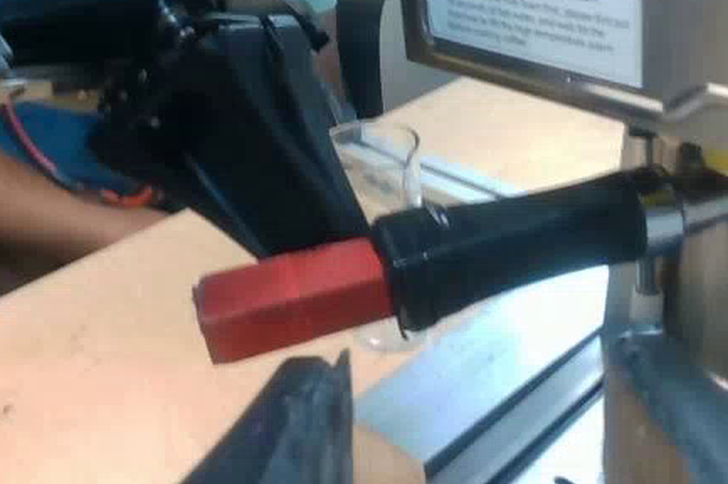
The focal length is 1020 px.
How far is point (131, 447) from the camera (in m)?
0.492
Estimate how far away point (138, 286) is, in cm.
61.1
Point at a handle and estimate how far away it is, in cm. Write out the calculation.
Location: (456, 256)
Endpoints: (389, 277), (641, 197)
Apparent size = sqrt((641 - 389)^2 + (277 - 197)^2) = 264 px
True size: about 7.4 cm
Distance = focal length * true size / apparent size = 1020 * 7.4 / 264 = 28.6 cm
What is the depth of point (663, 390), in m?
0.113
